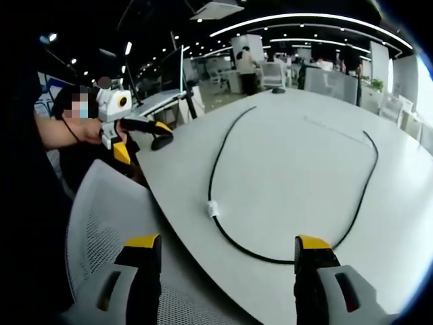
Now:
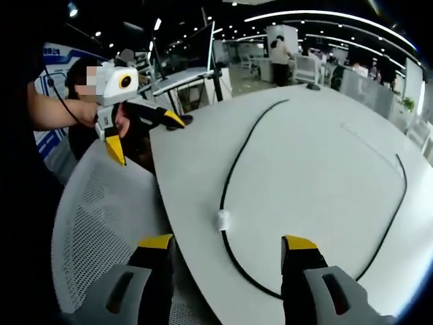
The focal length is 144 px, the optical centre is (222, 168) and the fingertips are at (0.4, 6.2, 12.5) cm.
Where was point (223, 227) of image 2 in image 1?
[213, 214]
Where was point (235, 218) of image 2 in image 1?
[222, 206]
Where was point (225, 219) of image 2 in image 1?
[214, 207]
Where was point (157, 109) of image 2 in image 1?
[149, 122]
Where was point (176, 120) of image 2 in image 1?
[166, 129]
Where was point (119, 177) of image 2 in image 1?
[118, 191]
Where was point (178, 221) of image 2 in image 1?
[175, 214]
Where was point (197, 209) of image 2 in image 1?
[189, 203]
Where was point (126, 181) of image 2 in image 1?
[123, 194]
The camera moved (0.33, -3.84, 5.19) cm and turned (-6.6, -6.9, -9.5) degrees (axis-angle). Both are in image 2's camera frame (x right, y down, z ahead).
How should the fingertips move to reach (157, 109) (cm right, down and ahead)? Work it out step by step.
Same point in image 1: (149, 122)
Lens distortion: too large to triangulate
Depth: about 22.7 cm
Right of the camera: about -11.9 cm
Down from the camera: about -10.7 cm
From the fingertips = (right, down, depth) - fingertips = (-11.9, -10.7, 22.7) - (0.4, 6.2, 12.5) = (-12.3, -16.9, 10.2) cm
Would closing now pinch that exact spot? no
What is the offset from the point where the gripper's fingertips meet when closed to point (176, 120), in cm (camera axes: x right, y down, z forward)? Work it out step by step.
Same point in image 1: (166, 129)
Lens distortion: too large to triangulate
Depth: about 24.0 cm
Right of the camera: about -8.4 cm
Down from the camera: about -8.5 cm
From the fingertips = (right, down, depth) - fingertips = (-8.4, -8.5, 24.0) - (0.4, 6.2, 12.5) = (-8.8, -14.7, 11.5) cm
Would closing now pinch that exact spot? no
